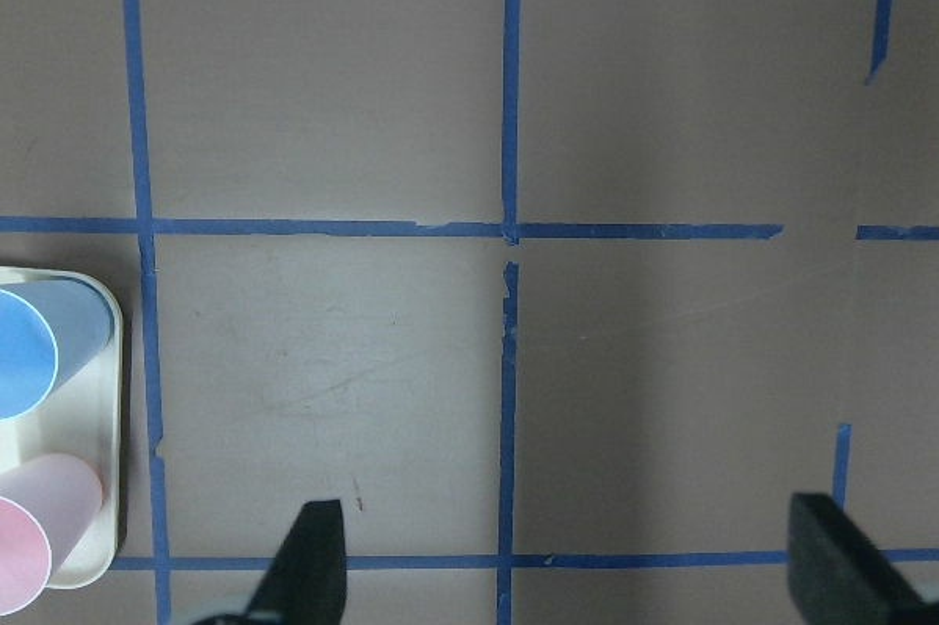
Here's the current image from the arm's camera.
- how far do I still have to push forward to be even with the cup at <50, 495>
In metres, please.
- ~0.265 metres.
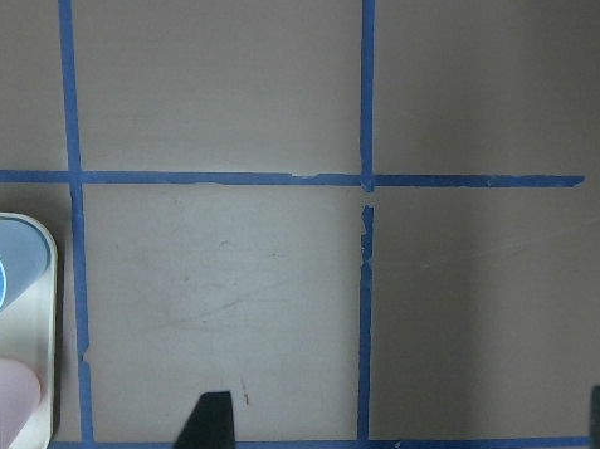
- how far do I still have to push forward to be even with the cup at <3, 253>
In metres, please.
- ~0.244 metres.
